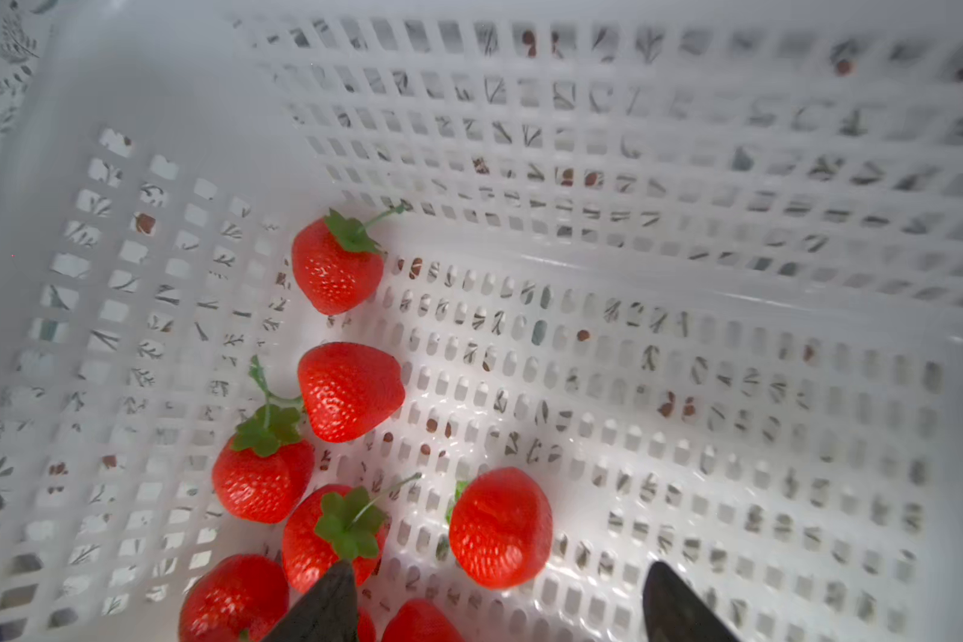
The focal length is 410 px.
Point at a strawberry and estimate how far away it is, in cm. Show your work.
Pixel: (503, 517)
Endpoints: (449, 542), (551, 516)
Size in pixels = sqrt((551 - 449)^2 + (542 - 516)^2) = 105 px
Physical size: about 3.9 cm
Depth = focal length * physical size / size in pixels = 410 * 3.9 / 105 = 15.2 cm
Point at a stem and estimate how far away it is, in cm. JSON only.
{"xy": [414, 477], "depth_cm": 18.7}
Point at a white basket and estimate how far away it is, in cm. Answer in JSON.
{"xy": [735, 296], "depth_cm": 16.5}
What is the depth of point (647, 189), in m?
0.13
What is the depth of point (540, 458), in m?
0.17
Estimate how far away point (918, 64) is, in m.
0.08
